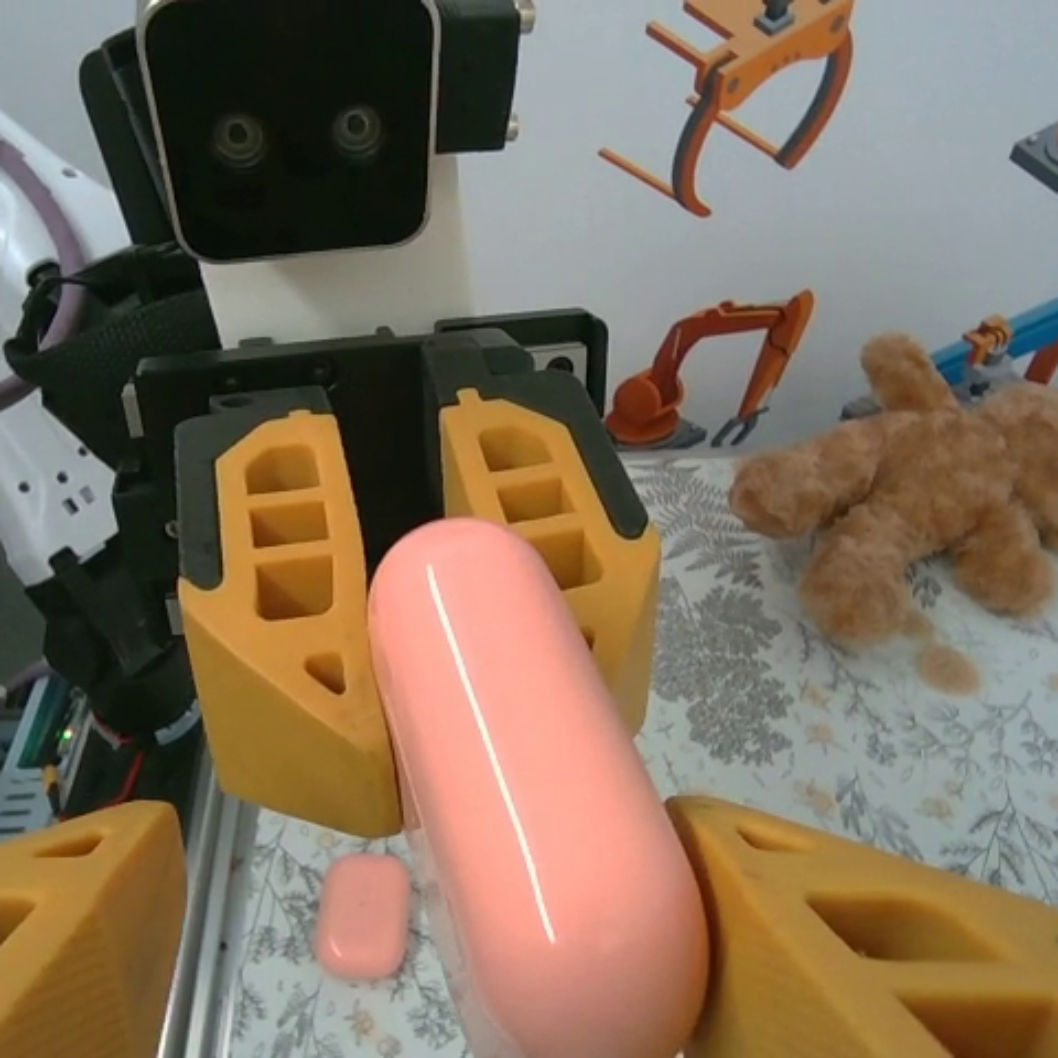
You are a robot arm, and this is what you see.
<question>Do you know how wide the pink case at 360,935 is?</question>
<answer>4.5 centimeters</answer>
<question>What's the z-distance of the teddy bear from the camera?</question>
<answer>58.7 centimeters</answer>
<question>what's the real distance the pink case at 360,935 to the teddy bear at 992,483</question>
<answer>50.6 centimeters</answer>
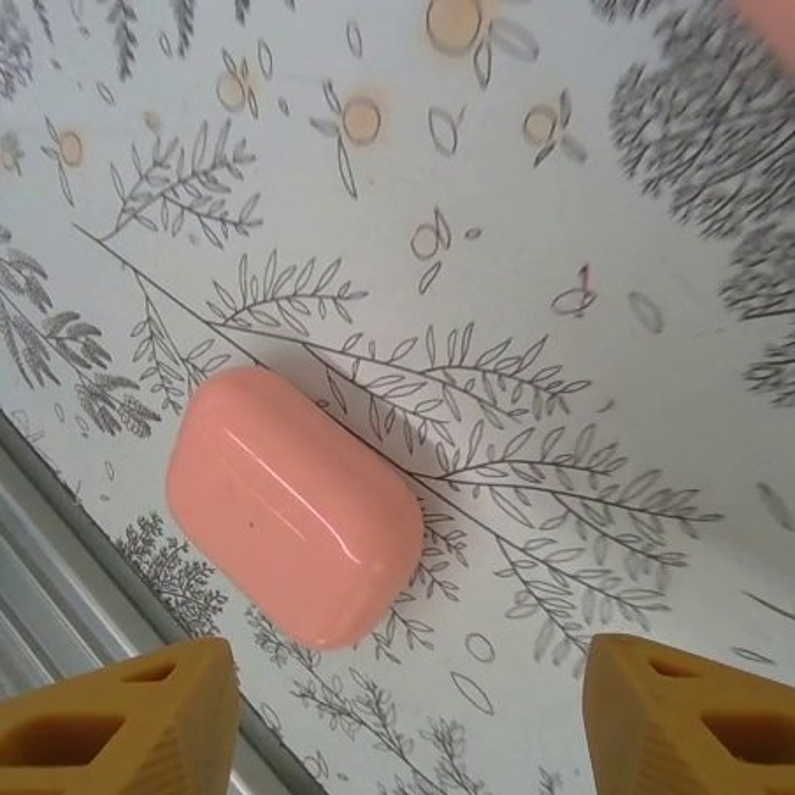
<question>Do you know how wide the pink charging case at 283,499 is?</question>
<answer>5.6 centimeters</answer>
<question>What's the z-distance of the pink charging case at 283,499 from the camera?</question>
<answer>13.1 centimeters</answer>
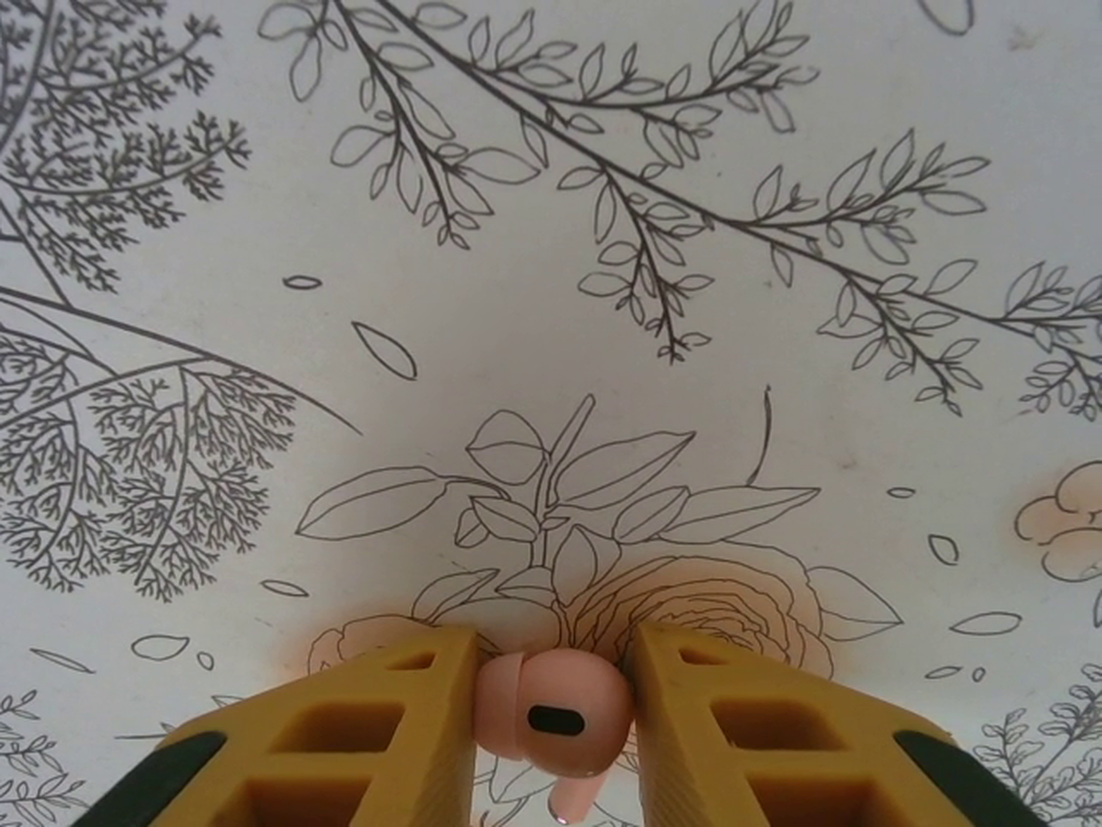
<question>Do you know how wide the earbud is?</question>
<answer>2.0 centimeters</answer>
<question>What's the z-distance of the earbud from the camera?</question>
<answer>8.5 centimeters</answer>
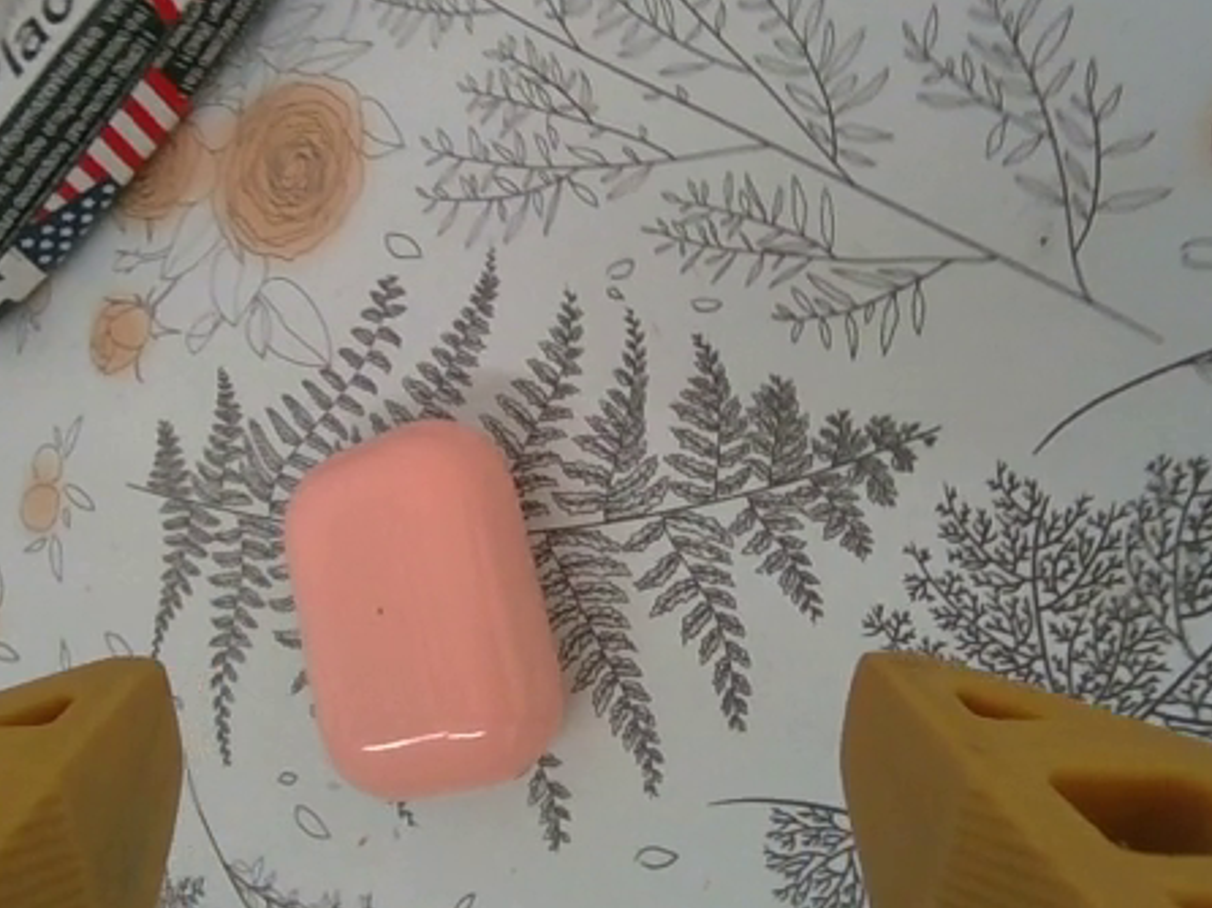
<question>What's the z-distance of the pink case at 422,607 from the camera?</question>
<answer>16.8 centimeters</answer>
